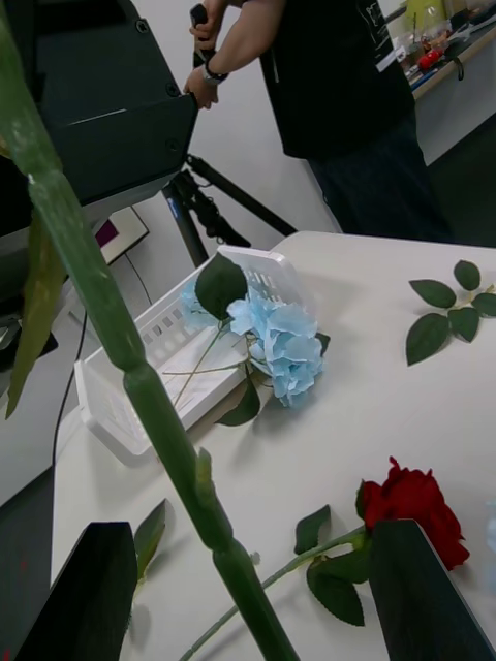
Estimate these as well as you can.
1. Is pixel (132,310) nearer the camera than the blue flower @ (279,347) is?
no
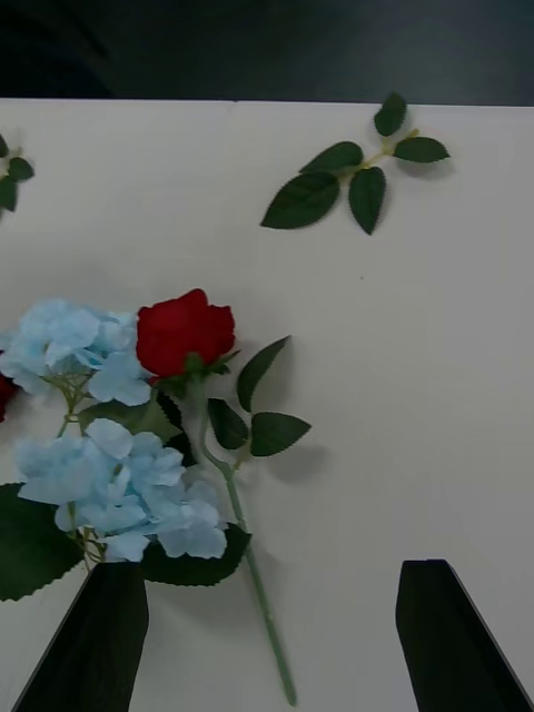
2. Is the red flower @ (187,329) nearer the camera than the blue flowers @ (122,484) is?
no
